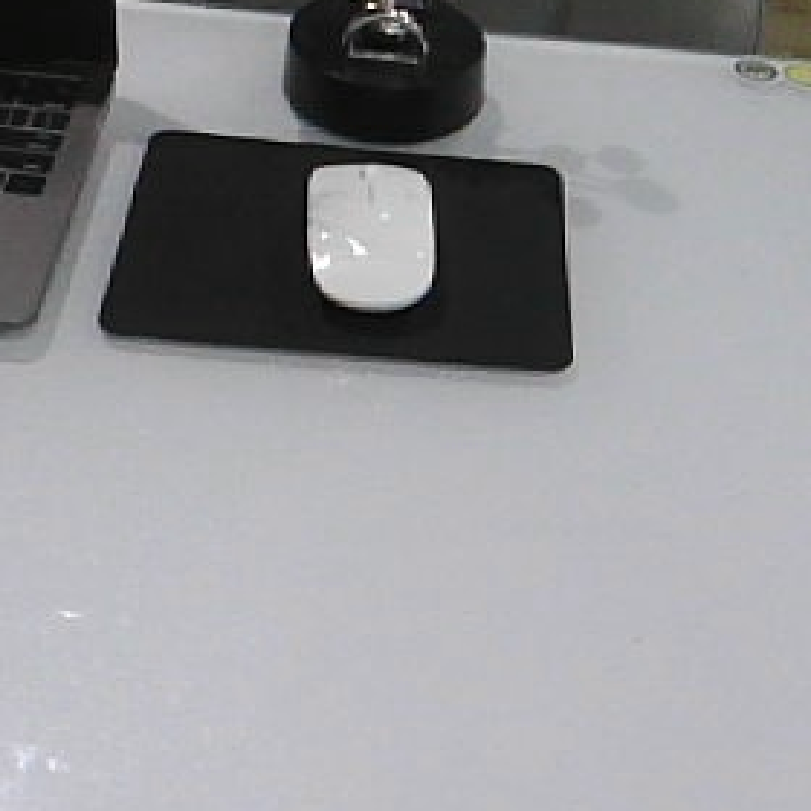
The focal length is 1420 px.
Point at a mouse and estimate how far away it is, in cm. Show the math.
Position in the image: (366, 207)
Edge pixels: (308, 237), (433, 237)
Apparent size = 433 - 308 = 125 px
True size ~ 5.6 cm
Distance = focal length * true size / apparent size = 1420 * 5.6 / 125 = 63.6 cm
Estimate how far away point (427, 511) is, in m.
0.566
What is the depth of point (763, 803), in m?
0.488
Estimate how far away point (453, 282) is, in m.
0.662
